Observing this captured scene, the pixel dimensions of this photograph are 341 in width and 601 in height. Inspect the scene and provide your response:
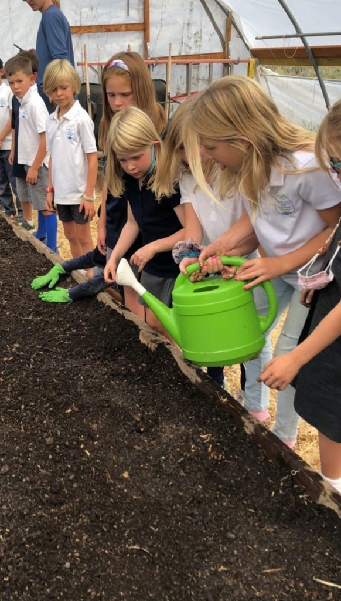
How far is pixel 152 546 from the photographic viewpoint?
1.31m

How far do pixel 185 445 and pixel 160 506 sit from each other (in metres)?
0.25

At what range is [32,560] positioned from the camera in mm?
1279

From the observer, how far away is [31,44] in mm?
7477

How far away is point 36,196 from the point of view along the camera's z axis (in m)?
3.91

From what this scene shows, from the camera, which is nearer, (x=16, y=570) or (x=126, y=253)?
(x=16, y=570)

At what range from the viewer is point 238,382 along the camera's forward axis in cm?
269

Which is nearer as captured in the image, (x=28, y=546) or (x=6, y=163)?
(x=28, y=546)

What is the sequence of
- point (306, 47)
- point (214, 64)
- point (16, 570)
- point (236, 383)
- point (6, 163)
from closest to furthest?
point (16, 570)
point (236, 383)
point (6, 163)
point (306, 47)
point (214, 64)

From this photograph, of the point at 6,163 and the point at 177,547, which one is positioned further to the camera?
the point at 6,163

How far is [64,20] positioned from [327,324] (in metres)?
3.74

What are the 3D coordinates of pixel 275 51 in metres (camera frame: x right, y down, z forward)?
(1.44, -3.43, 6.88)

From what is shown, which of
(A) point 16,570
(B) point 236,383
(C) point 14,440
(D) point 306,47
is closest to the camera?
(A) point 16,570

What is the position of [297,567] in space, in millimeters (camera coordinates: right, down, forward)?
(316, 660, 1236)

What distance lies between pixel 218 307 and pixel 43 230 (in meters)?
3.15

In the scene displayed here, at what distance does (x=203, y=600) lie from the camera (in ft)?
3.86

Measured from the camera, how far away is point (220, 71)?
820 cm

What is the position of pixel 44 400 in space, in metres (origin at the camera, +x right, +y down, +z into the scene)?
(-0.48, 0.38, 1.89)

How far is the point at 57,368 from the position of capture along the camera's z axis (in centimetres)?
210

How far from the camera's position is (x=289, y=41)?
6.33m

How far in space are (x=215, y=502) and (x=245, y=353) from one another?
17.1 inches

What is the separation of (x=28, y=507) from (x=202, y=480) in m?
0.51

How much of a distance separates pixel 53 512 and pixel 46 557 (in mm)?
146
